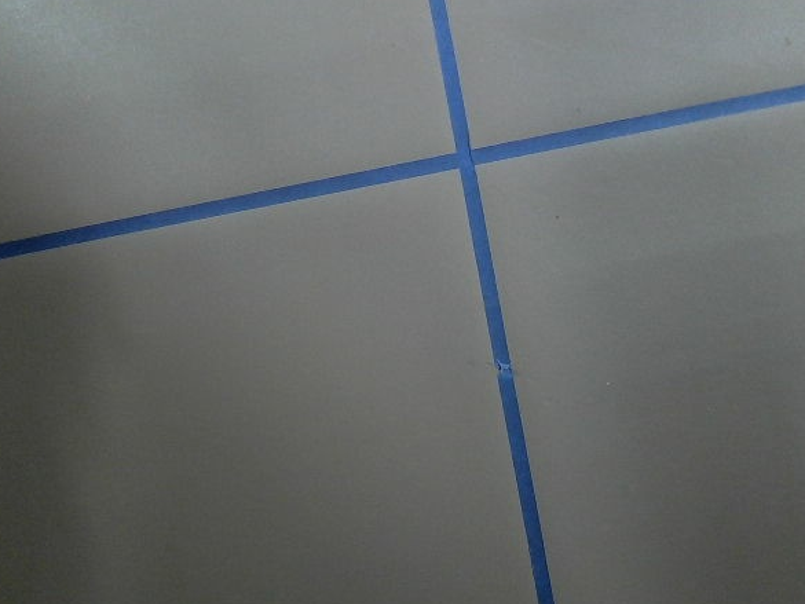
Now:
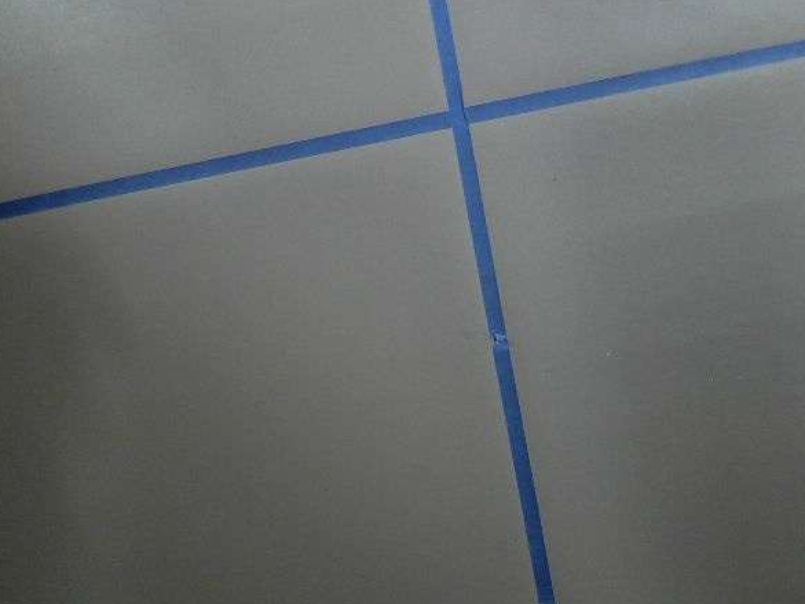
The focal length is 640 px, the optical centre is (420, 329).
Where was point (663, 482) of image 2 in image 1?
[661, 506]
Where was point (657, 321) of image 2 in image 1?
[654, 352]
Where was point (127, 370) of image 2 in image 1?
[150, 395]
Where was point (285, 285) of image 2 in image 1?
[301, 315]
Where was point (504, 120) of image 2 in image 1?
[508, 161]
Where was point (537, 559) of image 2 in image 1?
[539, 579]
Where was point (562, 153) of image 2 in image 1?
[563, 192]
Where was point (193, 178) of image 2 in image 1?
[215, 214]
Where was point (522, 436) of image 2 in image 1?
[525, 461]
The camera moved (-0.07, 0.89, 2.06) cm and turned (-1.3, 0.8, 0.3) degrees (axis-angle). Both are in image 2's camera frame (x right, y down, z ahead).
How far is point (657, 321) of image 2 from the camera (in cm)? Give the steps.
Match in image 1: (654, 352)
Lens distortion: small
With the camera's turn undone = (654, 352) rotated by (1.3, -0.8, -0.3) degrees = (644, 336)
Shift in y = 336 − 321 = 15 px
Pixels from centre = 336 − 329 = 7 px
Depth = (focal length × move down − pixels from centre × move ahead) ÷ shift = (640 × 0.89 − 7 × 2.06) ÷ 15 = (569.6 − 14.42) ÷ 15 = 555.18 ÷ 15 = 37.0 cm
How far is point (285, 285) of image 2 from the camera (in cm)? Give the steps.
Match in image 1: (301, 315)
Lens distortion: small
With the camera's turn undone = (301, 315) rotated by (1.3, -0.8, -0.3) degrees = (292, 301)
Shift in y = 301 − 285 = 16 px
Pixels from centre = 301 − 329 = -28 px
Depth = (focal length × move down − pixels from centre × move ahead) ÷ shift = (640 × 0.89 − (-28) × 2.06) ÷ 16 = (569.6 − (-57.68)) ÷ 16 = 627.28 ÷ 16 = 39.2 cm
